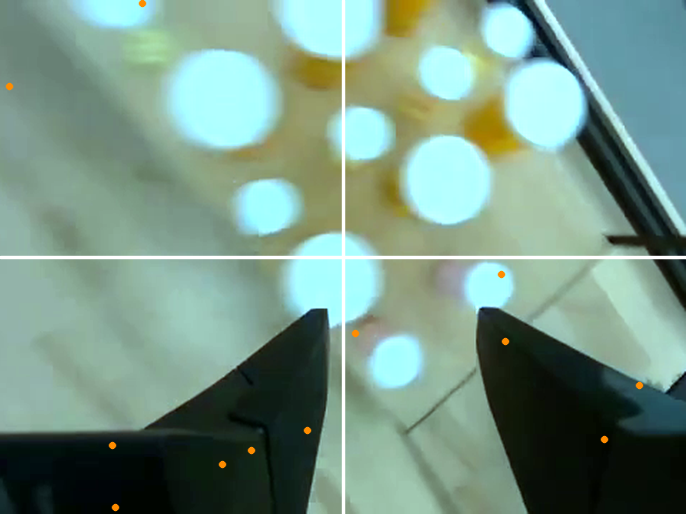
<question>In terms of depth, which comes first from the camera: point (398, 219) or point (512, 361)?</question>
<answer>point (512, 361)</answer>
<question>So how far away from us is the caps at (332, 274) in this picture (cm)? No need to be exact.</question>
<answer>22 centimetres</answer>
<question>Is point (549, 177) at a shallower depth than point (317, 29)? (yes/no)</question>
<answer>no</answer>
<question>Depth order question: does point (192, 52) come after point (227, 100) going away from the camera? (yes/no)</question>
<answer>yes</answer>
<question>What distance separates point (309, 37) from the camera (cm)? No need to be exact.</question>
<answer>21 centimetres</answer>
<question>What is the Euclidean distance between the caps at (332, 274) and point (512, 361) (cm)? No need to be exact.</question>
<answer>14 centimetres</answer>
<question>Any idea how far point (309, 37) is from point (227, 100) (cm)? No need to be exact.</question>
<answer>5 centimetres</answer>
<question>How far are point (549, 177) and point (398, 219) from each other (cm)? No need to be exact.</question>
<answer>11 centimetres</answer>
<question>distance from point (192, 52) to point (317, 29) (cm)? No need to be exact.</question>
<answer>10 centimetres</answer>
